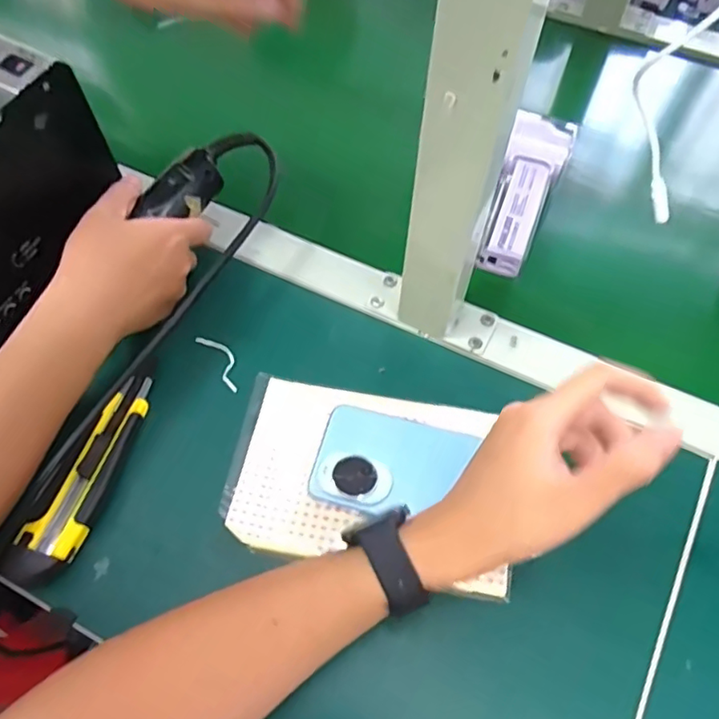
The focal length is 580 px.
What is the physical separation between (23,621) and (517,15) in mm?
936

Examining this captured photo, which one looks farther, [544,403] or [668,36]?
[668,36]

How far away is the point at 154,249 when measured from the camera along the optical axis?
0.415 m

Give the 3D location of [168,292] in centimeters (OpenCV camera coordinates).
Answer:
(-14.3, -4.7, 43.6)

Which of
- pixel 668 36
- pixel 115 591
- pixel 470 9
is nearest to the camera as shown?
pixel 470 9

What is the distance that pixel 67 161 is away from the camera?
420 mm

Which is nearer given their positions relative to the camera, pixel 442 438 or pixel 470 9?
pixel 470 9

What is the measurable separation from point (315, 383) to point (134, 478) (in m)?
0.149

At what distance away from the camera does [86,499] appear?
370 millimetres

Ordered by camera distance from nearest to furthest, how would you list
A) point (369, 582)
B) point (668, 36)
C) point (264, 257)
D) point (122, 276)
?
point (369, 582)
point (122, 276)
point (264, 257)
point (668, 36)

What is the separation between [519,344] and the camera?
458 mm

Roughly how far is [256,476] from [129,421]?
3.98 inches

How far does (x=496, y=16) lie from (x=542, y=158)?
0.907 feet

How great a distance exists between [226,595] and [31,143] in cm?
31.8

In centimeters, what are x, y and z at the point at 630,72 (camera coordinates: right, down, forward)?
(32.7, -33.9, 76.5)

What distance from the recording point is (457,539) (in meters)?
0.296

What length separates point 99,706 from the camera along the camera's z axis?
0.259 m

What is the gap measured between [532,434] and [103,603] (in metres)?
0.289

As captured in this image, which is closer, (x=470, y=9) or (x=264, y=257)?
(x=470, y=9)

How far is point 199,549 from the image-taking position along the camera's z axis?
391mm

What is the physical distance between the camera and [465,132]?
1.042ft

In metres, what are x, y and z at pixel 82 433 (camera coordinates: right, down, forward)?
(-0.185, 0.051, 0.377)

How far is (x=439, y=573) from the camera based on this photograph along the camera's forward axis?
29.7 centimetres
